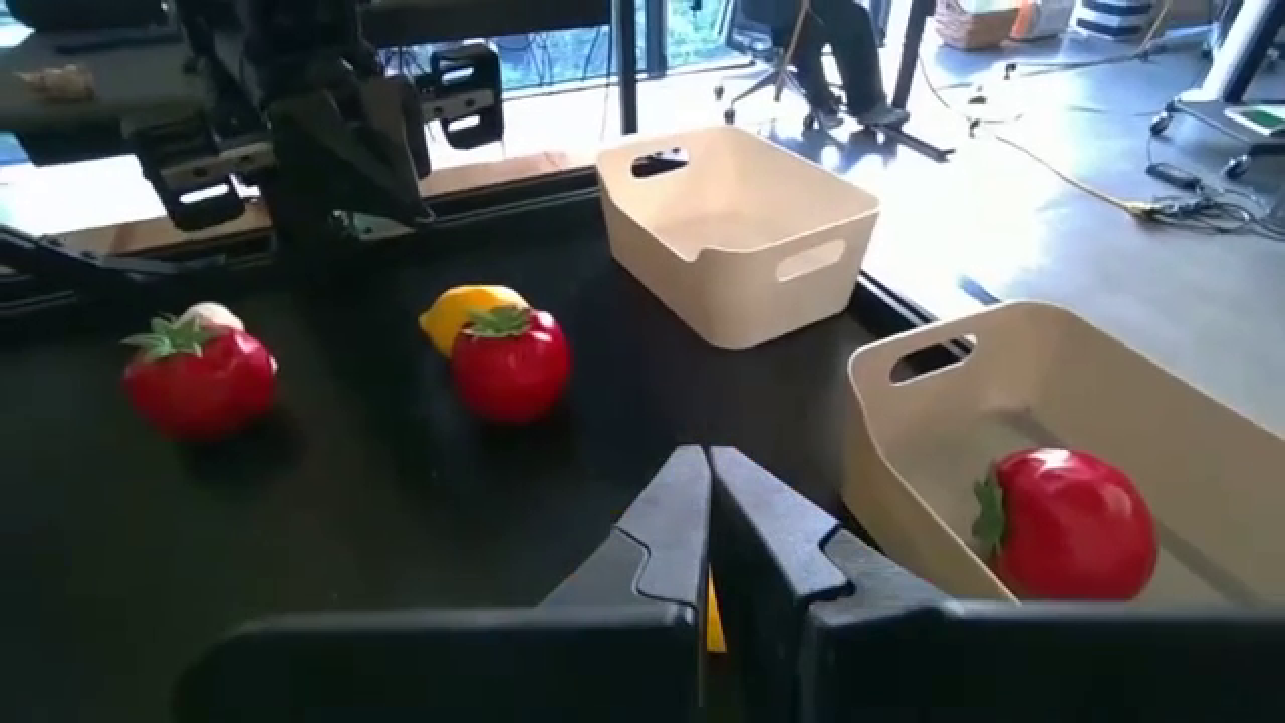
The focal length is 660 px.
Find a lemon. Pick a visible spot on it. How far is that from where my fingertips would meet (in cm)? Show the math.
Where the fingertips would meet: at (717, 474), depth ~ 10.9 cm
Lemon: at (444, 320), depth ~ 40.3 cm
Forward = object depth - fingertip depth = 40.3 - 10.9 = 29.4 cm
Right of the fingertips ~ -14.0 cm
Down from the fingertips ~ -4.5 cm
Total distance = sqrt(forward**2 + right**2 + down**2) = sqrt(29.4**2 + (-14.0)**2 + (-4.5)**2) = 32.9 cm
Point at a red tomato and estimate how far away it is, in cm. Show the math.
Position in the image: (510, 354)
Edges: (452, 364), (569, 364)
Span in the image = 569 - 452 = 117 px
Physical span ~ 6.4 cm
Depth = focal length * physical span / span in the image = 660 * 6.4 / 117 = 36.1 cm
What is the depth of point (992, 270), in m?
2.142
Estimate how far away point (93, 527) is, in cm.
33.0
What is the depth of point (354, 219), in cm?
54.6
